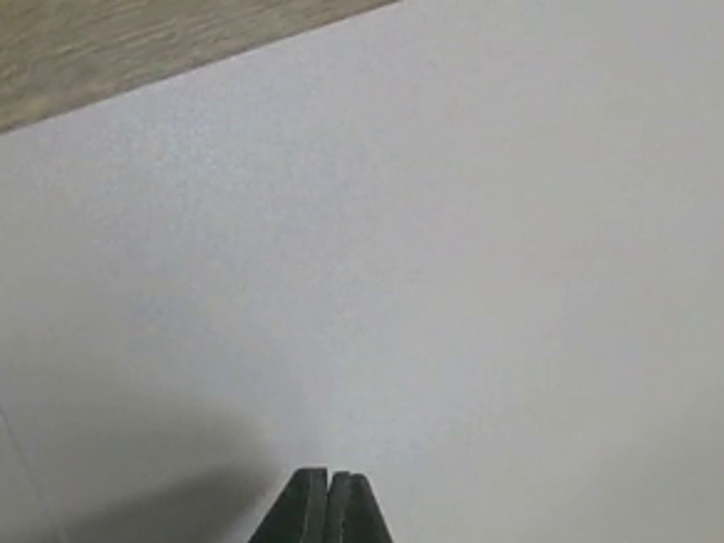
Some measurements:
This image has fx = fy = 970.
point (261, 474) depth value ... 16.2 centimeters
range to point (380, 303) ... 17.3 centimeters
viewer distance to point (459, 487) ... 18.1 centimeters
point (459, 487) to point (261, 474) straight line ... 4.1 centimeters
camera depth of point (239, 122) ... 16.0 centimeters
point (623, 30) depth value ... 19.9 centimeters
